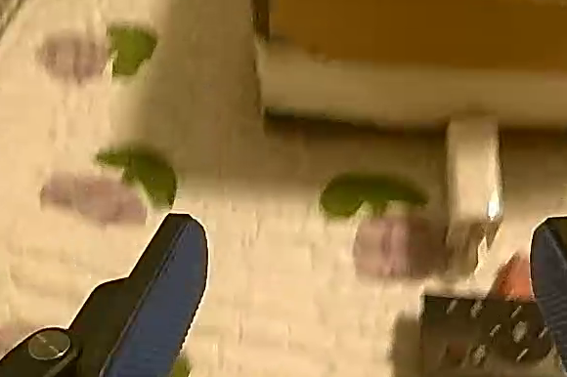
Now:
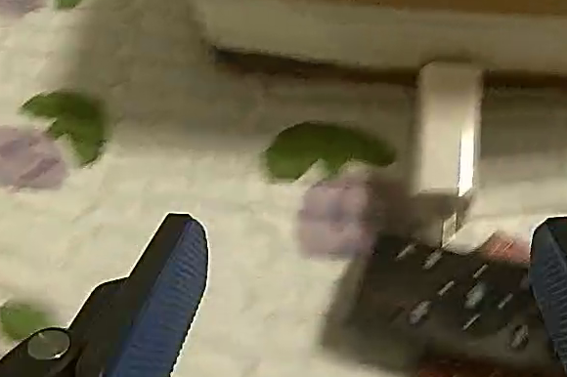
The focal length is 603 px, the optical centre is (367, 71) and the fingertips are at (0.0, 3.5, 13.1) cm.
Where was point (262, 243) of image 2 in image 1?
[326, 271]
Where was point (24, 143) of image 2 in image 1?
[102, 187]
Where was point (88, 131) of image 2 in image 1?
[159, 179]
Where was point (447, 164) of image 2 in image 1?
[476, 195]
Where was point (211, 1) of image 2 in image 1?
[269, 68]
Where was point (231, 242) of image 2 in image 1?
[301, 271]
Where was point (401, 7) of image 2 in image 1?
[428, 69]
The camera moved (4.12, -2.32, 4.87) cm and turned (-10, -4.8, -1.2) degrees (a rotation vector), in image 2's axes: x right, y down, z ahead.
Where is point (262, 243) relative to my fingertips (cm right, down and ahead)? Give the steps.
Match in image 1: (326, 271)
Lens distortion: small
With the camera's turn undone = (326, 271) rotated by (10, 4.8, 1.2) degrees = (374, 159)
Disparity in x = 374 - 262 = 112 px
Pixels from centre = 374 - 367 = 7 px
Depth = (focal length * move right - pixels from centre * move ahead) / disparity = (603 * 4.12 - 7 * 4.87) / 112 = (2484.36 - 34.09) / 112 = 2450.27 / 112 = 21.9 cm
Right of the camera: about -4.0 cm
Down from the camera: about 6.5 cm
Offset = (right, down, depth) - fingertips = (-4.0, 6.5, 21.9) - (0.0, 3.5, 13.1) = (-4.0, 3.0, 8.8) cm
Is that point where the fingertips would close? no
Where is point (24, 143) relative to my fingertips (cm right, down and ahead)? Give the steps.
Match in image 1: (102, 187)
Lens distortion: too large to triangulate
Estimated depth: about 21.8 cm
Right of the camera: about -14.1 cm
Down from the camera: about 2.9 cm
Offset = (right, down, depth) - fingertips = (-14.1, 2.9, 21.8) - (0.0, 3.5, 13.1) = (-14.1, -0.6, 8.7) cm
Is that point where the fingertips would close? no
